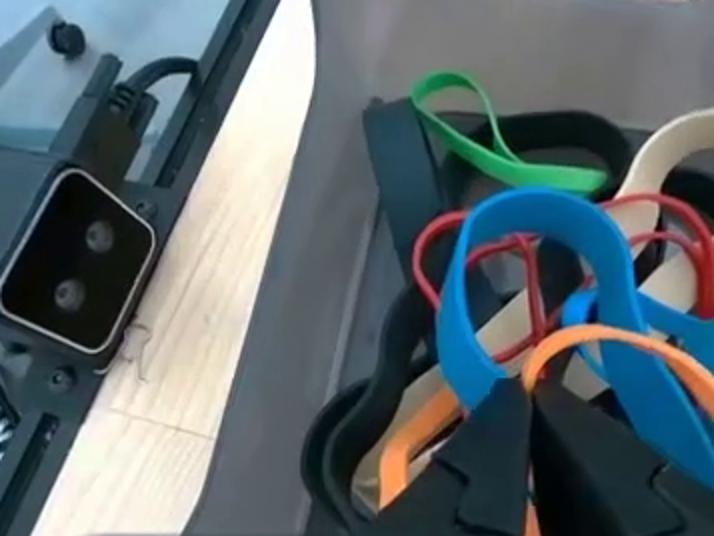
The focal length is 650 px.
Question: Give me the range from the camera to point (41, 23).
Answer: 55.1 in.

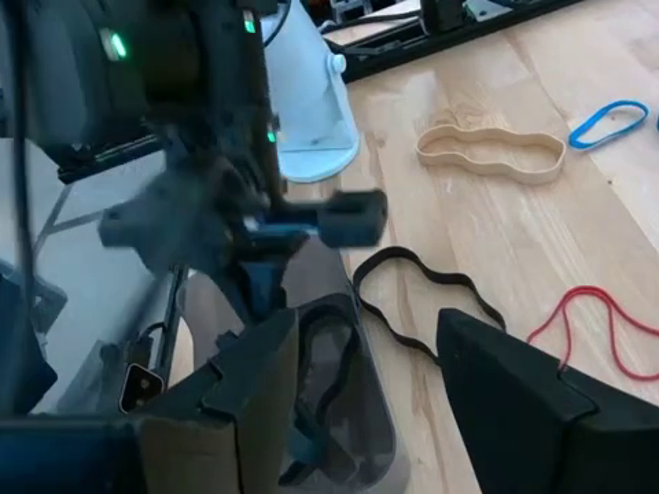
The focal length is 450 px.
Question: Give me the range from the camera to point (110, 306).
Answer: 66.5 in.

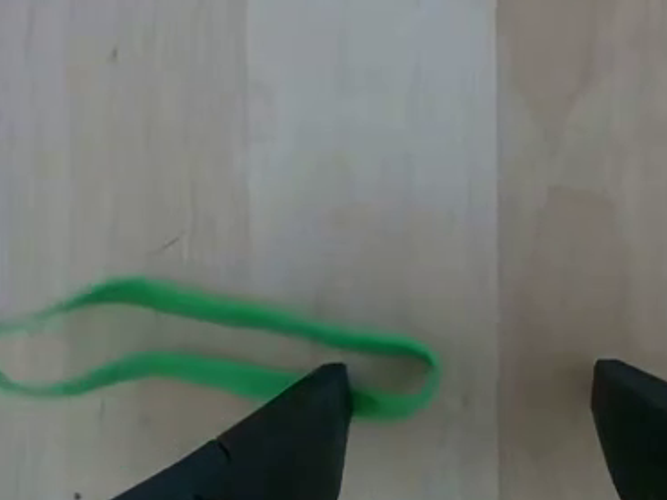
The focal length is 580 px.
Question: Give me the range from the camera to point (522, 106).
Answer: 3.3 in.

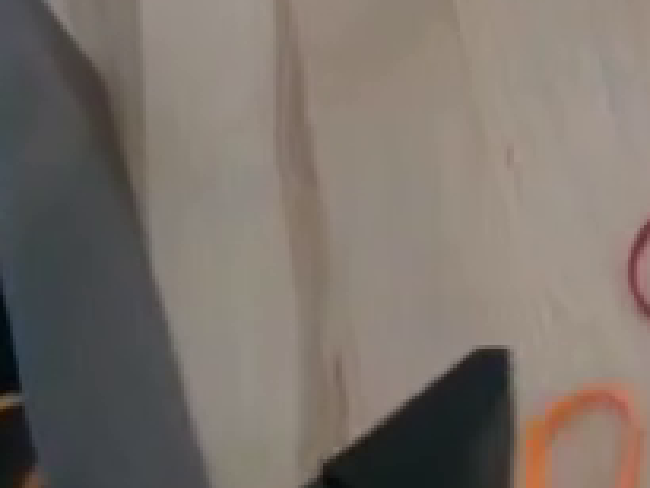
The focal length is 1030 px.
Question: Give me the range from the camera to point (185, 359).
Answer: 10.7 in.

